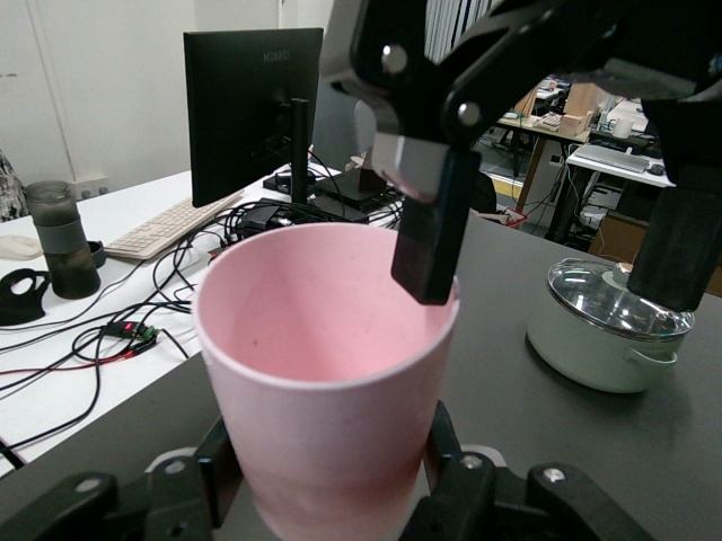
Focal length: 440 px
Depth reading at the spot at pixel 450,399?
70.4 centimetres.
Does the camera see the spot at pixel 693,300 at a greater distance than the spot at pixel 195,133? Answer yes or no.
No.
Is the spot at pixel 424,197 nearer than 6 centimetres to the camera or not? Answer yes or no.
No.
How far is the spot at pixel 443,126 from me, looking through this camera?
10.2 centimetres.
Kindly provide the distance between the spot at pixel 443,126 and the spot at pixel 693,300.
13.5 centimetres.
